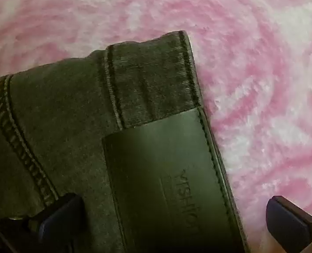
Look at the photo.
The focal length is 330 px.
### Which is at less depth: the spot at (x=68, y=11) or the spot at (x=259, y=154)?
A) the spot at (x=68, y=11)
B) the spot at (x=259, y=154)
B) the spot at (x=259, y=154)

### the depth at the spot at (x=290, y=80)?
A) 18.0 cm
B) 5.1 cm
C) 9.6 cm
A) 18.0 cm

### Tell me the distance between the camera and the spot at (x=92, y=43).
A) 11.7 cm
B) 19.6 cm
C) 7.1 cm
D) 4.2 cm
B) 19.6 cm

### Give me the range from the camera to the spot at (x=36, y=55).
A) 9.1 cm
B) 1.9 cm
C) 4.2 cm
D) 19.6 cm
D) 19.6 cm

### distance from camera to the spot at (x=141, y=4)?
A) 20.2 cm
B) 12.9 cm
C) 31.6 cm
A) 20.2 cm

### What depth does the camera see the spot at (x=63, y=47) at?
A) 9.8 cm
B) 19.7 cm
B) 19.7 cm

